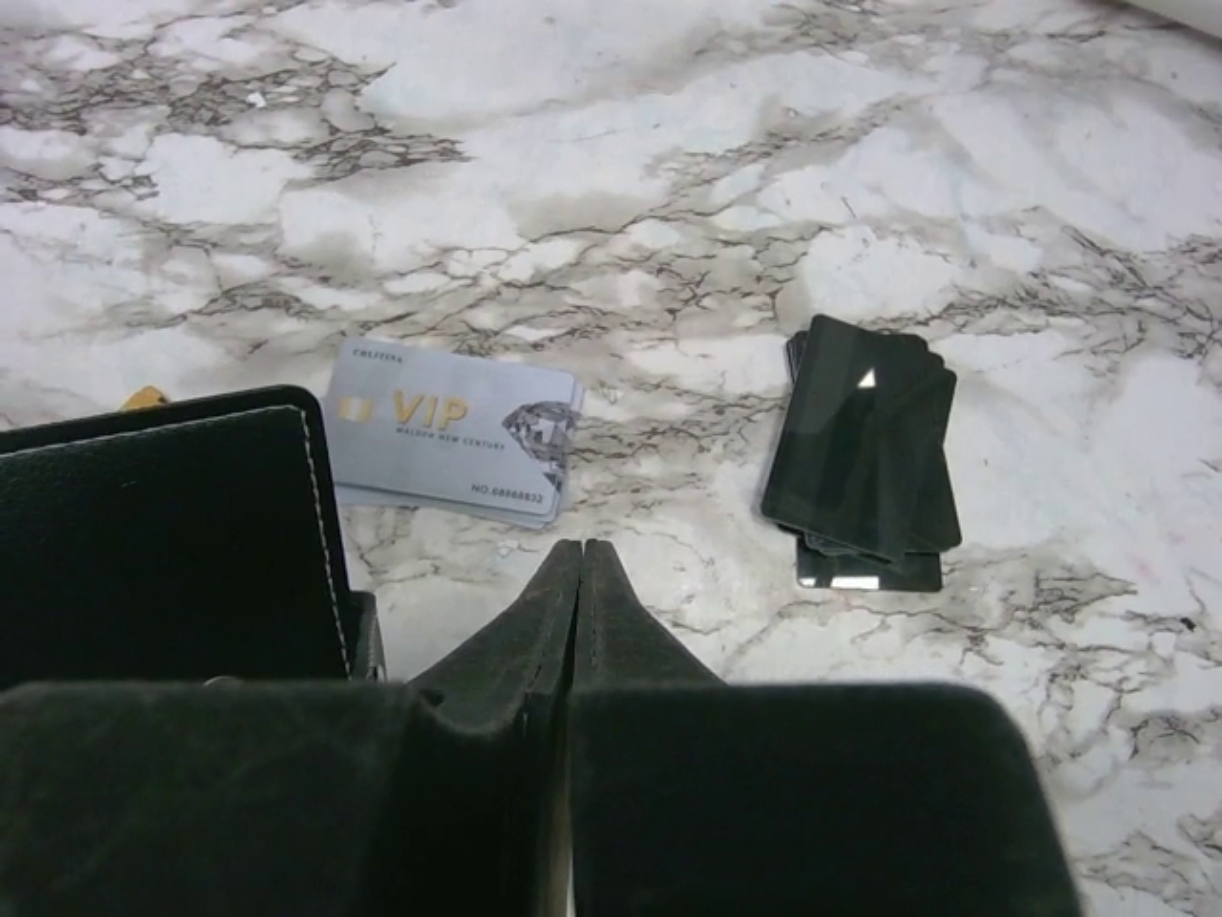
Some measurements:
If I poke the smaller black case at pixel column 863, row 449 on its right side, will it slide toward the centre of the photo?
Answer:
Yes
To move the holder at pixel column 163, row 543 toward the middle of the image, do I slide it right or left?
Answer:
Right
